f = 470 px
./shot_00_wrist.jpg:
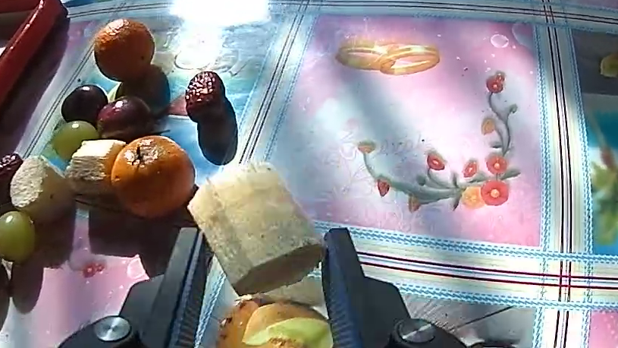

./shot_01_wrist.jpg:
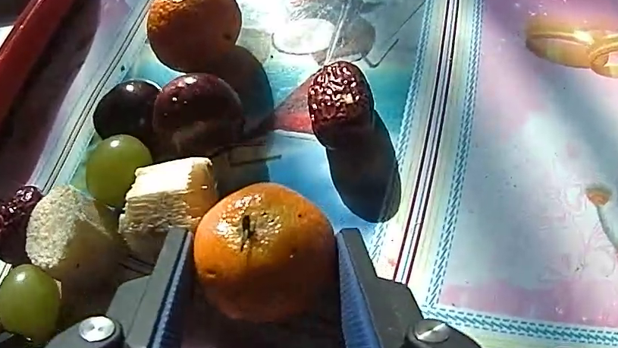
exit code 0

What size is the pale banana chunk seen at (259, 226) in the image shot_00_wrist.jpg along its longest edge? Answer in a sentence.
The true length of the pale banana chunk seen at (259, 226) in the image shot_00_wrist.jpg, not its pixel size, is 37 millimeters.
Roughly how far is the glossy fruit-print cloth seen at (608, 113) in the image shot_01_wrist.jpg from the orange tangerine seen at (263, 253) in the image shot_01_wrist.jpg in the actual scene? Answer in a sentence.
Between the glossy fruit-print cloth seen at (608, 113) in the image shot_01_wrist.jpg and the orange tangerine seen at (263, 253) in the image shot_01_wrist.jpg, the distance is 113 millimeters.
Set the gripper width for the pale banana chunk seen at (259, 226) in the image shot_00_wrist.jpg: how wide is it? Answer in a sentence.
The pale banana chunk seen at (259, 226) in the image shot_00_wrist.jpg is roughly 26 millimeters across.
